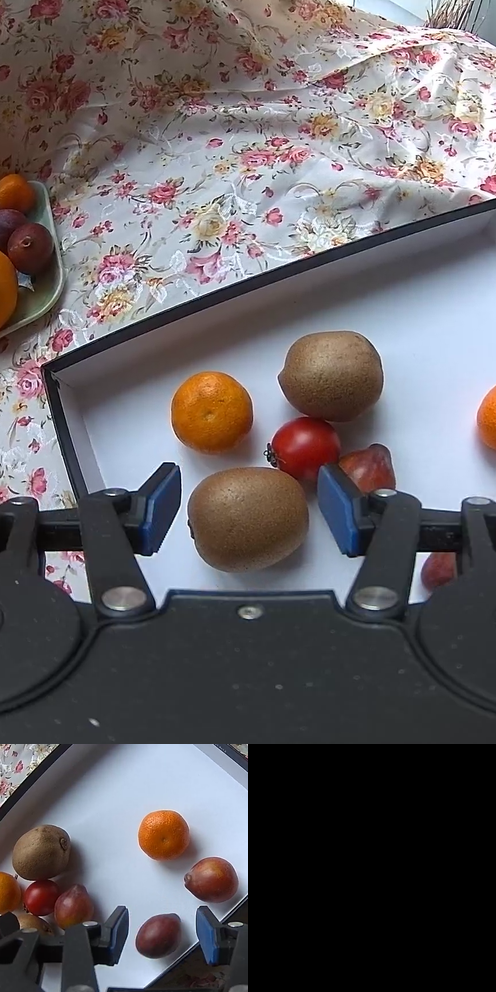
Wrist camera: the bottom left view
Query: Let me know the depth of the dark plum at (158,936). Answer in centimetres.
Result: 19.4 centimetres
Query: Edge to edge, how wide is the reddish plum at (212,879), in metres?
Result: 0.038 metres
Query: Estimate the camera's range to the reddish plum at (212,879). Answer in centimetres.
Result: 20.3 centimetres
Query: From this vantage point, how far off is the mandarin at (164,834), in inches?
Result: 8.5 inches
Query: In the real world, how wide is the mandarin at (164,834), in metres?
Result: 0.042 metres
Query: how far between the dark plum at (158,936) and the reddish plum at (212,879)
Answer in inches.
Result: 2.3 inches
